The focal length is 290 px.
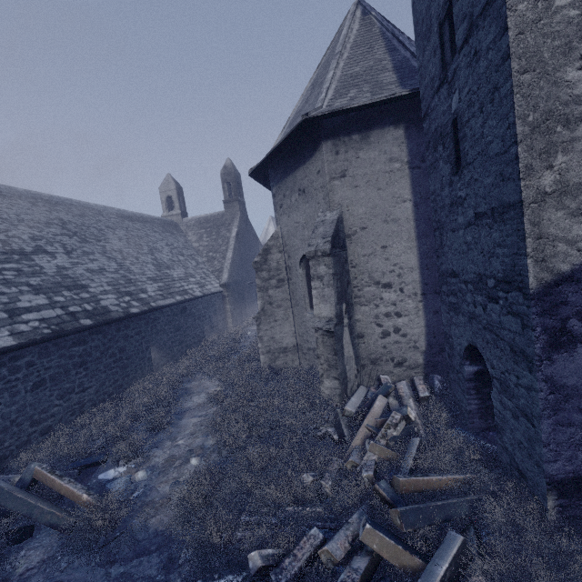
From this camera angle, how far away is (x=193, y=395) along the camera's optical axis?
956cm

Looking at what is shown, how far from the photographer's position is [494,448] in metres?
5.02

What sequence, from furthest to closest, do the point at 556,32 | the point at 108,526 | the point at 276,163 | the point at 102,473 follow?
the point at 276,163 → the point at 102,473 → the point at 108,526 → the point at 556,32

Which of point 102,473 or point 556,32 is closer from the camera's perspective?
point 556,32

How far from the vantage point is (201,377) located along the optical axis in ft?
36.4

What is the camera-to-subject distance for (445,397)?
6.70 m

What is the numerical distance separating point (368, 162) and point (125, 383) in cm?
1046

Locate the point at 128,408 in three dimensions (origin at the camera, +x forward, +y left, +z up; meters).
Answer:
(8.52, 4.75, -3.45)

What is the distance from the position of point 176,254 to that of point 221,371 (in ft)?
35.1

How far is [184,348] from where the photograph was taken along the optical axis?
45.3ft

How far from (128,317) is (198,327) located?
5085 mm

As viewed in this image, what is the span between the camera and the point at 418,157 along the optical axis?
7.15 m

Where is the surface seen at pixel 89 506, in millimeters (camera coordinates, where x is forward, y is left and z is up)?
(4992, 3456, -3690)

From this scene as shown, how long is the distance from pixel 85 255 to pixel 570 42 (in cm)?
1466

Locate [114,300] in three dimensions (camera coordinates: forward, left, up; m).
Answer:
(10.62, 6.45, -0.35)

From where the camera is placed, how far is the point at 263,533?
3.75 meters

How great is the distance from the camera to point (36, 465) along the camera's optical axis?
5730mm

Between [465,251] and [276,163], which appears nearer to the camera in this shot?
[465,251]

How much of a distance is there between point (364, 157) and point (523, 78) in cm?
445

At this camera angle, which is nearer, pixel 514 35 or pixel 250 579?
pixel 514 35

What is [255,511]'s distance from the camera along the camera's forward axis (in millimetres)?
4434

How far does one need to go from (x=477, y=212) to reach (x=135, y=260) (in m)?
14.5

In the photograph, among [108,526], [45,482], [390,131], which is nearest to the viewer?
[108,526]
